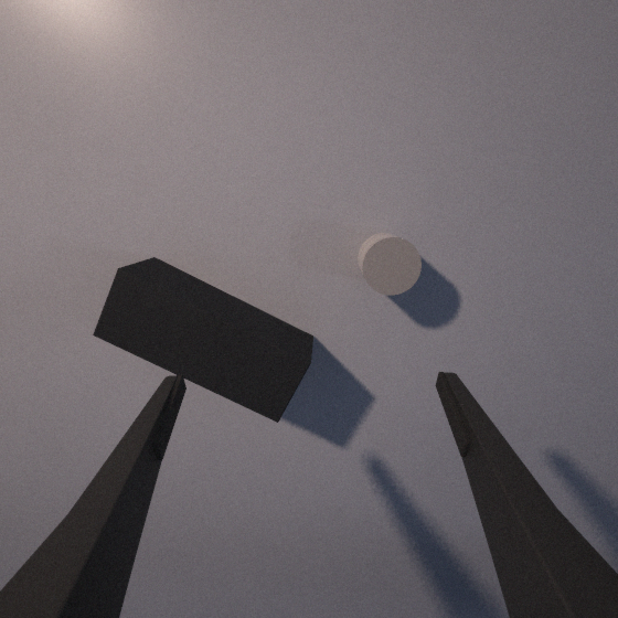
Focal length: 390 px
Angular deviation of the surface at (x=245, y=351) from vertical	90°
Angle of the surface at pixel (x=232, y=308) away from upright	0°
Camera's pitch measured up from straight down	15°
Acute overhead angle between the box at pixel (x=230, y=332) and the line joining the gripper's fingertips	28°
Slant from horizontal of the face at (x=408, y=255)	0°
